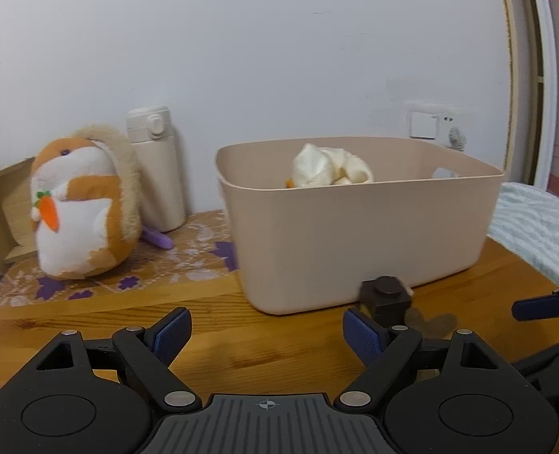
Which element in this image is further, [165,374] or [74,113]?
[74,113]

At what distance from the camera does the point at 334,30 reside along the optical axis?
0.411 meters

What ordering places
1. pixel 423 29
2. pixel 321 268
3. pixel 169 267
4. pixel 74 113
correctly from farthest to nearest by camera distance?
pixel 423 29
pixel 74 113
pixel 169 267
pixel 321 268

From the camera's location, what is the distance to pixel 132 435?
43mm

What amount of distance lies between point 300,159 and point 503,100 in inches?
28.34

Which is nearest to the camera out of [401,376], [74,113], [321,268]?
[401,376]

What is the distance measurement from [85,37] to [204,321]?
1.458 feet

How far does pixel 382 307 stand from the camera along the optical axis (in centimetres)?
19.9

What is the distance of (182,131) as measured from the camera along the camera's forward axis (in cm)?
42.2

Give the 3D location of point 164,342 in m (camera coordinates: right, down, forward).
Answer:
(-0.045, 0.045, 0.105)

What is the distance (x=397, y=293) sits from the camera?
0.673ft

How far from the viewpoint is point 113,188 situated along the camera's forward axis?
0.923ft

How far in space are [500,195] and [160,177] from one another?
0.599 metres

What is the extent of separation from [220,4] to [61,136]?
319mm

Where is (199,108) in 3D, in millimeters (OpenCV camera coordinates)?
(-120, -181, 415)

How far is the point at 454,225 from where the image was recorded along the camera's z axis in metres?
0.239

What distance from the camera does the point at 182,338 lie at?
4.89 inches

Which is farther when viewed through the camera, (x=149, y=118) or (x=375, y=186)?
(x=149, y=118)

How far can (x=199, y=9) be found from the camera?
1.140ft

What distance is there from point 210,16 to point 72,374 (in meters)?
0.469

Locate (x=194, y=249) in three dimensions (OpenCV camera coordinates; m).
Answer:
(-0.107, 0.028, 0.364)

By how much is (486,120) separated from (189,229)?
0.703 meters

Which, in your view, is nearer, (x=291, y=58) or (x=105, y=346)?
(x=105, y=346)
